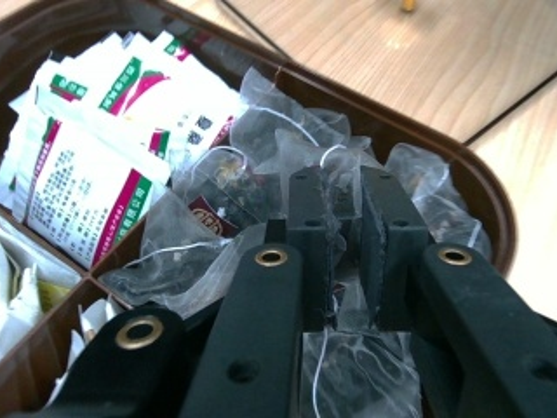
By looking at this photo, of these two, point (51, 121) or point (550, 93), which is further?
point (550, 93)

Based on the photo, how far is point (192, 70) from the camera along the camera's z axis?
0.662ft

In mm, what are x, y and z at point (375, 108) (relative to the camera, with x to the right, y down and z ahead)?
(44, -45, 168)

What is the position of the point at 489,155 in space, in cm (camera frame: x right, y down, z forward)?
(13.6, -3.4, 23.0)

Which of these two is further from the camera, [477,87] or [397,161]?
[477,87]

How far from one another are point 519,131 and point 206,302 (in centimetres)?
23.4

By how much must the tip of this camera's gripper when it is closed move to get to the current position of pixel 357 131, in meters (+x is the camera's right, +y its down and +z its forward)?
(0.023, -0.033, 0.072)

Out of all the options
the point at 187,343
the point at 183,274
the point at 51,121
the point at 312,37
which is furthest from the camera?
the point at 312,37

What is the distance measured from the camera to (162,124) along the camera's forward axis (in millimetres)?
190

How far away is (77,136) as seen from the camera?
0.591 feet

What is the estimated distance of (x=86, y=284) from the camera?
0.140m

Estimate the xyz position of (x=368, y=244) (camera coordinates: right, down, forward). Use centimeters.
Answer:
(2.3, 0.9, 9.4)

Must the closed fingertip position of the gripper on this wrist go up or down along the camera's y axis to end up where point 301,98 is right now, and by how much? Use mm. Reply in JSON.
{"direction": "up", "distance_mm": 50}

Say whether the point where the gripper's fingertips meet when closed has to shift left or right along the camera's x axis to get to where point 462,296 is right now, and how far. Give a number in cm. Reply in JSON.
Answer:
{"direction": "right", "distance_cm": 1.7}

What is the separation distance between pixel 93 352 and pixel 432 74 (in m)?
0.279

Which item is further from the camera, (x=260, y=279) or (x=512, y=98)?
(x=512, y=98)

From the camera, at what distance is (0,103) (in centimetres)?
21.0

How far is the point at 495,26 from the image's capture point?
295mm

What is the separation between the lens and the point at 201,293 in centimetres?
13.6

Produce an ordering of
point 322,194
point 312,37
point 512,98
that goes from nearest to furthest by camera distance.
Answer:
point 322,194
point 512,98
point 312,37

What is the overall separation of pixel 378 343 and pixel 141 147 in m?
0.127

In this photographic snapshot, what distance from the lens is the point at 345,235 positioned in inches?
4.03

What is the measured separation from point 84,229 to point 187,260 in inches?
2.67

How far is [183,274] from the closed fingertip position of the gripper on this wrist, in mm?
66

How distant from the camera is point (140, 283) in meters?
0.142

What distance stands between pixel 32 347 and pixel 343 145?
14.4cm

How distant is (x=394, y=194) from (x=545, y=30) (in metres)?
0.311
